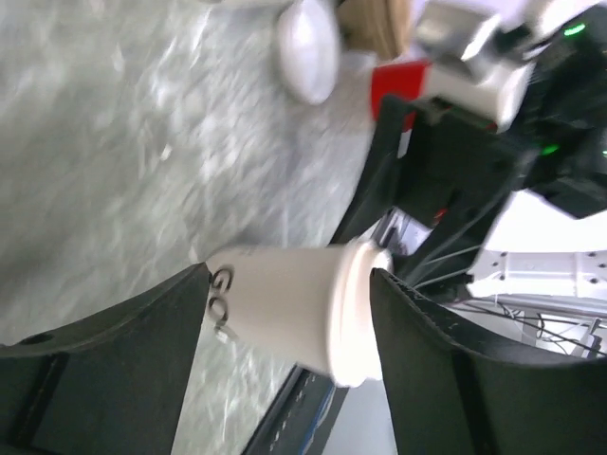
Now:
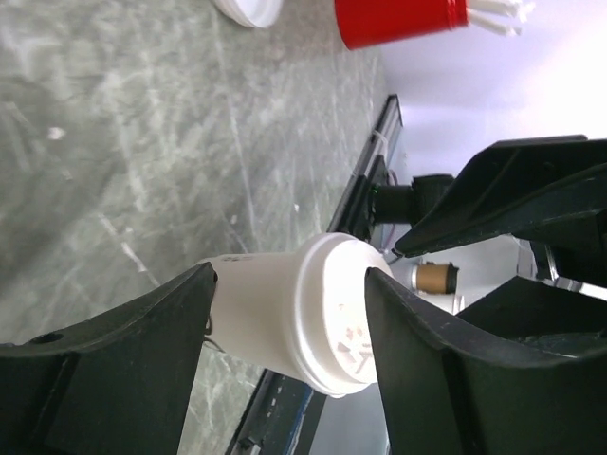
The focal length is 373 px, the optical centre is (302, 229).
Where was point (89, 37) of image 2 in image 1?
[199, 92]
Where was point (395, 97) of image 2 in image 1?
hidden
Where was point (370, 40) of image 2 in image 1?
hidden
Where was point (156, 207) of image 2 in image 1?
[219, 225]
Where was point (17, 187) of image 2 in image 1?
[134, 186]
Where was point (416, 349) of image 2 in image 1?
on the gripper
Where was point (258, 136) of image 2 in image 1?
[299, 188]
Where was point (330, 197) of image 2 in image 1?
hidden
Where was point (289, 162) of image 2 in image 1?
[320, 215]
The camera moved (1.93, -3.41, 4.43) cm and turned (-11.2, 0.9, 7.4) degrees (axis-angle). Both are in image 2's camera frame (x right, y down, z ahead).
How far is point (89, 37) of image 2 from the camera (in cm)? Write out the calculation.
Same point in image 1: (199, 92)
Lens distortion: small
With the camera's turn undone = (199, 92) rotated by (11.2, -0.9, -7.4) degrees = (159, 18)
Disparity in x = 159 - 89 = 70 px
Pixels from centre = 159 - 302 = -143 px
Depth = (focal length * move right - pixels from centre * move ahead) / disparity = (373 * 1.93 - (-143) * 4.43) / 70 = (719.89 - (-633.49)) / 70 = 1353.38 / 70 = 19.3 cm
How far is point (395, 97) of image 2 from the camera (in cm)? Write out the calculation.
Same point in image 1: hidden, so can't triangulate
Estimated depth ≈ 75.6 cm
